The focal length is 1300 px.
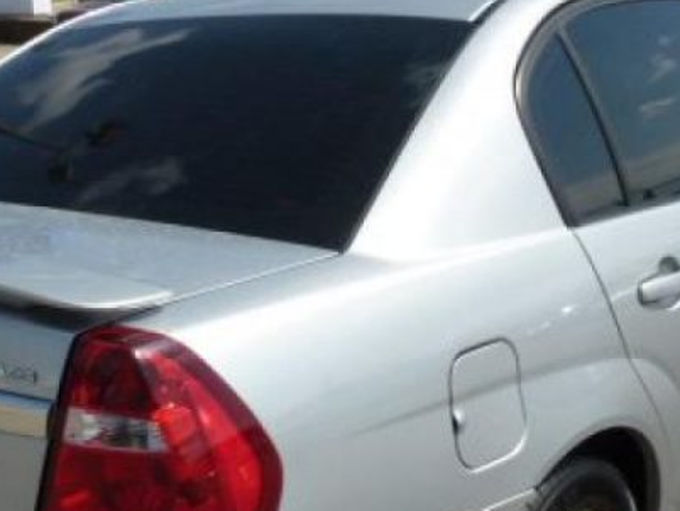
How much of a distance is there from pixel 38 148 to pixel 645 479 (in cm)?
156

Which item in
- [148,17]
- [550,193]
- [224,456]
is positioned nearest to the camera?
[224,456]

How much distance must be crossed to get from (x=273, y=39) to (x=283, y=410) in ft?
4.32

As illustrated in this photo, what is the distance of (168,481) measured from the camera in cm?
187

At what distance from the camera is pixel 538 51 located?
2903mm

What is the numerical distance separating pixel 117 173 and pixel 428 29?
749mm

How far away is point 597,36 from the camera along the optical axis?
3.15 meters

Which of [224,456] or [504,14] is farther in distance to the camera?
[504,14]

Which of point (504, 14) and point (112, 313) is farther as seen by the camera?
point (504, 14)

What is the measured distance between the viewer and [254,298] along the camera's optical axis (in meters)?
2.08

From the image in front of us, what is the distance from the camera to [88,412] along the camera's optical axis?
188cm

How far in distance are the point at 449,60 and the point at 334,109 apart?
0.26 metres

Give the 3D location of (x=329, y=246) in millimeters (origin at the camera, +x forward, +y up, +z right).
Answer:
(2337, 16, -21)

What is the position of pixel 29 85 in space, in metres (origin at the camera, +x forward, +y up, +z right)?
(3.27, 0.43, -0.78)

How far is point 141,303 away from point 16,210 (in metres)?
0.80

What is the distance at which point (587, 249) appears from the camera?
2726 millimetres

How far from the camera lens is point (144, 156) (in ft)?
9.16

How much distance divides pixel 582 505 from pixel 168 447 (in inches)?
41.9

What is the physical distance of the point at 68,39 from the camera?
348 centimetres

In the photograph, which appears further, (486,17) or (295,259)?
(486,17)

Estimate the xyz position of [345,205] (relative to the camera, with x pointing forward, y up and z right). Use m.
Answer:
(2.46, 0.09, 0.01)

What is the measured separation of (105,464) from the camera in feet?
6.16

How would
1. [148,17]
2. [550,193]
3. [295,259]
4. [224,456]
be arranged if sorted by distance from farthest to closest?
1. [148,17]
2. [550,193]
3. [295,259]
4. [224,456]
